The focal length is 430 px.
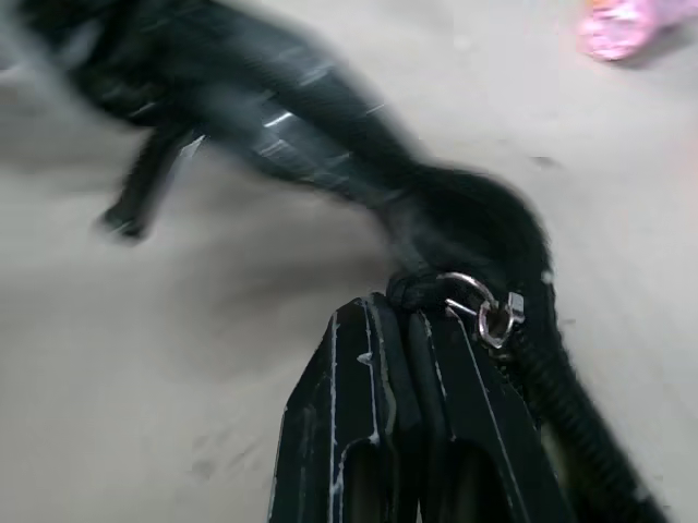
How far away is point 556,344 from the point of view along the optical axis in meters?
0.079

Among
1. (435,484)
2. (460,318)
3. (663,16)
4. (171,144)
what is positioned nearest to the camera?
(435,484)

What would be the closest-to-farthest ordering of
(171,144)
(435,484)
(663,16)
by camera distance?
1. (435,484)
2. (171,144)
3. (663,16)

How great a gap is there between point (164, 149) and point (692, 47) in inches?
17.47

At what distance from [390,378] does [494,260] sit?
0.039 m

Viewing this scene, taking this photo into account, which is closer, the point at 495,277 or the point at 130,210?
the point at 495,277

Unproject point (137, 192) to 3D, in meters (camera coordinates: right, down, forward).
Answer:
(-0.069, -0.025, 0.142)

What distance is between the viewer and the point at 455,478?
0.059 m

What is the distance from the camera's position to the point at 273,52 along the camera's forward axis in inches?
3.71

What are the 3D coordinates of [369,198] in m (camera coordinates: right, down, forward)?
(0.006, -0.015, 0.097)

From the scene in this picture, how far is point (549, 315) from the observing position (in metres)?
0.084

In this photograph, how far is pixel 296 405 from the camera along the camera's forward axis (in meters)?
0.065

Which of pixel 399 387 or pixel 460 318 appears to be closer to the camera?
pixel 399 387

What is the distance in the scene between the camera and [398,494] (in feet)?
0.202

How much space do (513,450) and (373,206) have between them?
0.193ft

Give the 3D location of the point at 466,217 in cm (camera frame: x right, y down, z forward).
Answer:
(2.7, -1.1, 9.4)

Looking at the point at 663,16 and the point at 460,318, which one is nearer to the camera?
the point at 460,318

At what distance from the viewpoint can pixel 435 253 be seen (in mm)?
93

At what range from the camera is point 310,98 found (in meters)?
0.100

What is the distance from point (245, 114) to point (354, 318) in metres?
0.055

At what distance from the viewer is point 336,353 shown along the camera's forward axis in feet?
0.228

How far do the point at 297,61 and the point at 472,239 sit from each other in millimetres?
57

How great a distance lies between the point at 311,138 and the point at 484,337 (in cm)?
5.9
